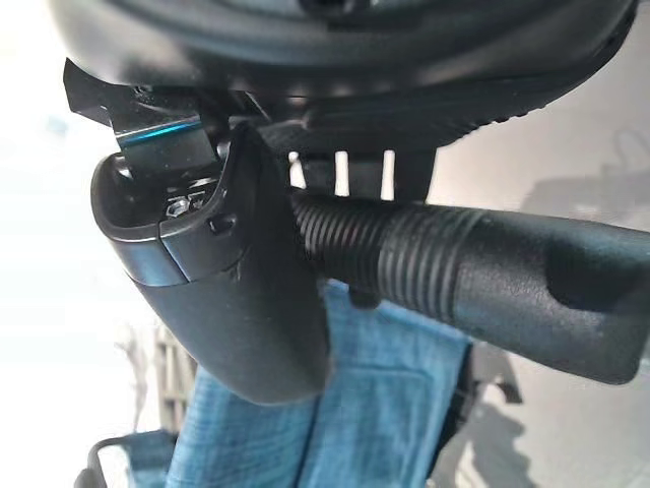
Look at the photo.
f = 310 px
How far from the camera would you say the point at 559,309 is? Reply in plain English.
Maybe 0.062 m.
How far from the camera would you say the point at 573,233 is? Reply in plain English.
Maybe 0.067 m.
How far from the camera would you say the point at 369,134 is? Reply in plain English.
Maybe 0.084 m.
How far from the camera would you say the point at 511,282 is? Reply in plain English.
Maybe 0.069 m.
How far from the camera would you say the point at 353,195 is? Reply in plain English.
Maybe 0.134 m.
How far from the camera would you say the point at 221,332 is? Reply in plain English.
Maybe 0.072 m.
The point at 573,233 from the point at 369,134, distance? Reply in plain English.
About 0.054 m apart.
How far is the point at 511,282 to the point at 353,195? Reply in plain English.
Just about 0.078 m.
